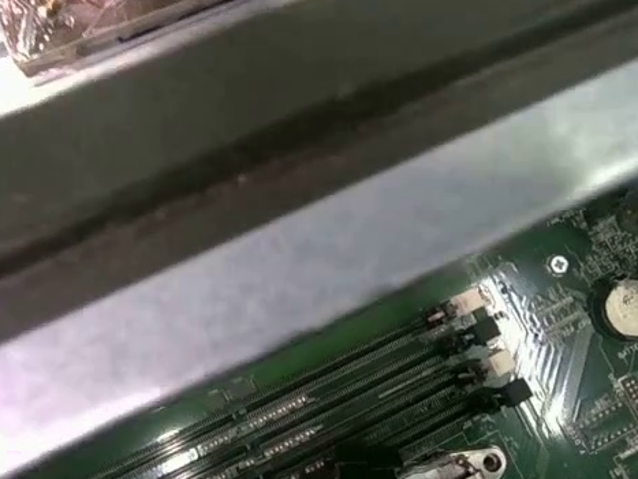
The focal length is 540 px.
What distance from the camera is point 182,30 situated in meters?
0.23

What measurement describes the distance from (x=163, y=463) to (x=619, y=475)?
0.487 ft

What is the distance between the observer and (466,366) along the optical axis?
0.17m

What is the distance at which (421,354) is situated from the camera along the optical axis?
0.18 metres

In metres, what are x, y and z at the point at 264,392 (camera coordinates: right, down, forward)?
(-0.018, 0.050, 0.174)

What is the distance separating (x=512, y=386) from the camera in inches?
6.28

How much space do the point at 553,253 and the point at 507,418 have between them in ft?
0.20

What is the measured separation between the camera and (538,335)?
18.1 cm

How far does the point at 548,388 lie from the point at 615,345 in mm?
29

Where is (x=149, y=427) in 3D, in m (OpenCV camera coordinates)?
(-0.054, 0.060, 0.170)

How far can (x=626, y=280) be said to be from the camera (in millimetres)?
179

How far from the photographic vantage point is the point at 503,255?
187mm

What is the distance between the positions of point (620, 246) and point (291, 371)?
12.5cm

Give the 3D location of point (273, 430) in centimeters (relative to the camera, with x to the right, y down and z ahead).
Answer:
(-1.4, 6.1, 17.1)

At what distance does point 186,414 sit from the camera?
6.76 inches

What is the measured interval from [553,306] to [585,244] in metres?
0.03

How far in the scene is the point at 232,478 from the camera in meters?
0.17

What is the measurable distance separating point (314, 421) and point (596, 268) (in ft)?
0.37
